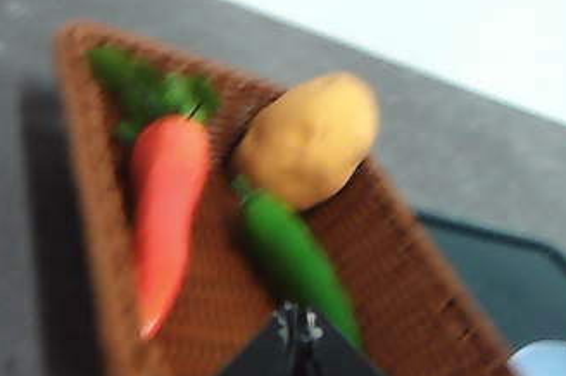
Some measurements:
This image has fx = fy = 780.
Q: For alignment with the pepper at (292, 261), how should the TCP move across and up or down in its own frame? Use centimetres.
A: left: 0.3, down: 10.2
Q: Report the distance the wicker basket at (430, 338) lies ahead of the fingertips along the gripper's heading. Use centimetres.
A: 21.0
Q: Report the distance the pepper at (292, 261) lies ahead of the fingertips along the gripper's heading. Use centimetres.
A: 22.9
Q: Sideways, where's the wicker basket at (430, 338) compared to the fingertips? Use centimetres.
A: right: 6.3
